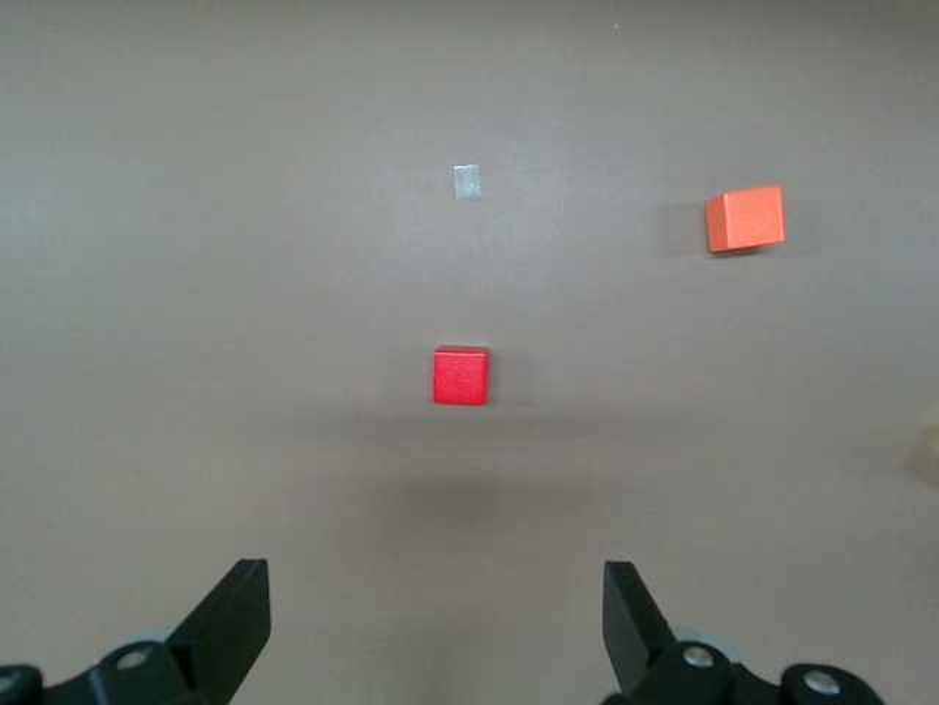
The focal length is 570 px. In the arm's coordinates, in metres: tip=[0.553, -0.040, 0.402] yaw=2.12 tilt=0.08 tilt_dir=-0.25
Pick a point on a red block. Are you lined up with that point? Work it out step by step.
Red block: pixel (461, 367)
Spot straight below the gripper: (485, 370)
Offset right in the picture ≈ -0.022 m
Offset up in the picture ≈ 0.003 m
Picture right, in the arm's axes = (cos(yaw), sin(yaw)) = (cos(2.12), sin(2.12)) = (-0.522, 0.853)
Picture up, in the arm's axes = (-sin(yaw), cos(yaw)) = (-0.853, -0.522)
Move = offset right * picture right + offset up * picture up = -0.022 * (-0.522, 0.853) + 0.003 * (-0.853, -0.522) = (0.009, -0.020) m
New position = tip + move = (0.553, -0.040) + (0.009, -0.020) = (0.562, -0.060) m
Distance to move = sqrt(0.009^2 + (-0.020)^2) = 0.022 m
Lined up (within 0.02 m)? 0.022 >= 0.02, so no
